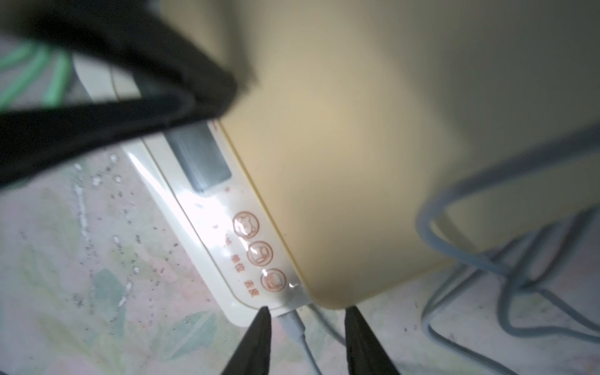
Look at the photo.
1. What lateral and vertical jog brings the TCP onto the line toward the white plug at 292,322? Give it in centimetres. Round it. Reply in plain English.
Roughly 1cm to the left and 4cm down.
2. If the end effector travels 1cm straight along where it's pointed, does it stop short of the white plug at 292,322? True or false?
true
